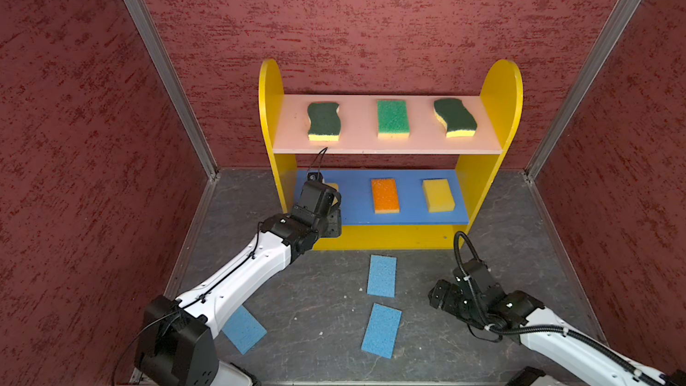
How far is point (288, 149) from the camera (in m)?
0.700
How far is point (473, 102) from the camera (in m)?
0.809
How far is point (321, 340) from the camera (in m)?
0.859
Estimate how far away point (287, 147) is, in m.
0.709
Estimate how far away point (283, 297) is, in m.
0.930
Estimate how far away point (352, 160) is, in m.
1.246
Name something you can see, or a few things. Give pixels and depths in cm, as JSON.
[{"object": "bright green rectangular sponge", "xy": [393, 122], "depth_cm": 73.2}, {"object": "orange sponge", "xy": [385, 193], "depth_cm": 95.9}, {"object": "yellow sponge", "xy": [440, 197], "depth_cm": 94.1}, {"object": "pink upper shelf board", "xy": [358, 115], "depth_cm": 77.7}, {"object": "yellow wooden shelf unit", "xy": [270, 81], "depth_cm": 65.2}]
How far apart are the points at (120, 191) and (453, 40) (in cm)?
91.8
